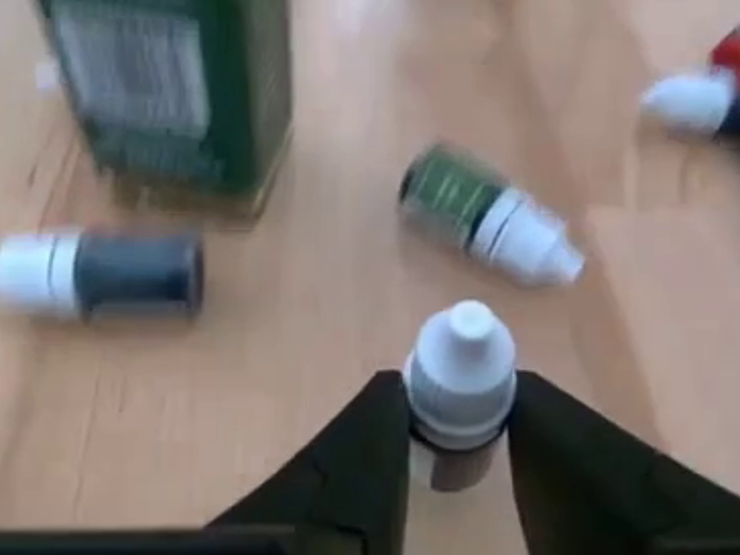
**Question:** How wide does the hand have to open to take the small white-capped bottle at column 460, row 373? In cm, please.
**Answer:** 1.5 centimeters

**Question:** i need the depth for the small white-capped bottle at column 460, row 373
a) 25.8 centimeters b) 9.0 centimeters c) 43.6 centimeters d) 15.2 centimeters
**Answer:** b

